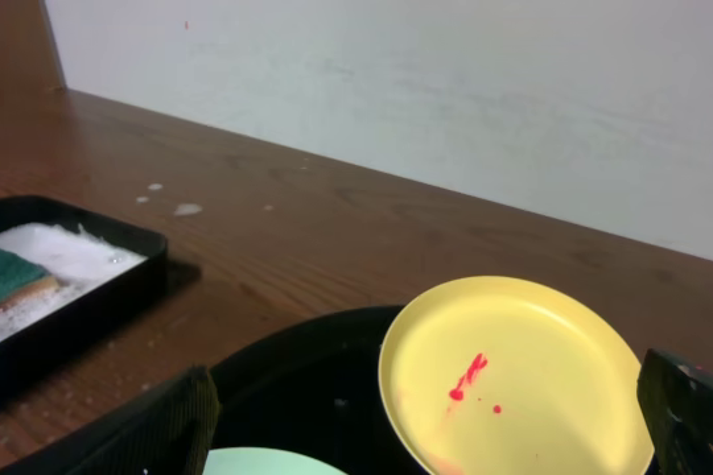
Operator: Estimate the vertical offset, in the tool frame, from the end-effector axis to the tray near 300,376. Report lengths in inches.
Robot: 6in down
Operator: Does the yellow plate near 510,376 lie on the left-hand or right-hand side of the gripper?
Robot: Right
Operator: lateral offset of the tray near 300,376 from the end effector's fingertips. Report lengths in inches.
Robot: 3in to the left
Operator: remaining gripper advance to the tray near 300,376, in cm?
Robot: About 16cm
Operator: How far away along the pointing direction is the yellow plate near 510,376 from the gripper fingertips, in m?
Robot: About 0.17m
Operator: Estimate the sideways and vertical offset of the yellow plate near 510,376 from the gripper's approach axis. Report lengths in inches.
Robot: 3in to the right, 6in down
